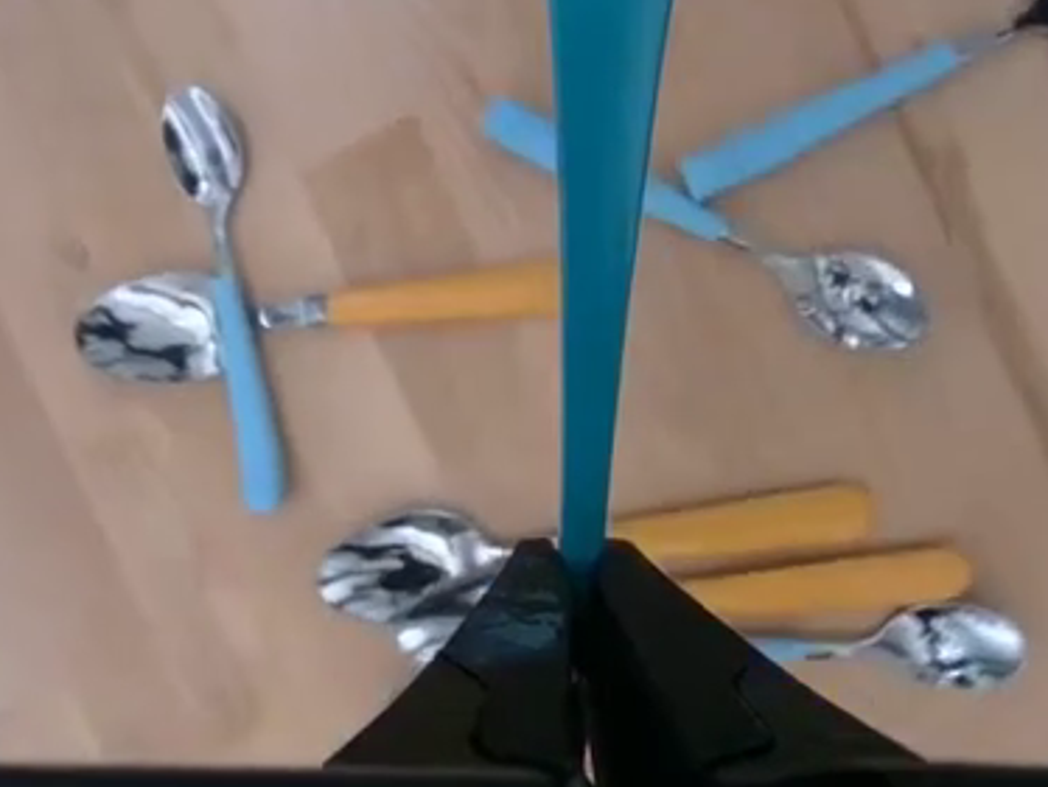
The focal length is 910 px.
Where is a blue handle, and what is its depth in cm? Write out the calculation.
Position in the image: (763, 147)
Endpoints: (685, 184), (964, 53)
Span in pixels = √((964 − 685)² + (184 − 53)²) = 308 px
Real span ≈ 9.1 cm
Distance from the camera = focal length × real span ÷ span in pixels = 910 × 9.1 ÷ 308 = 26.9 cm
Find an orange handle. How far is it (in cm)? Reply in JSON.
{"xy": [886, 581], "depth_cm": 29.7}
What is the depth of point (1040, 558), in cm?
29.1
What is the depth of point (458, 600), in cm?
31.7
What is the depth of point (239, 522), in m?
0.352
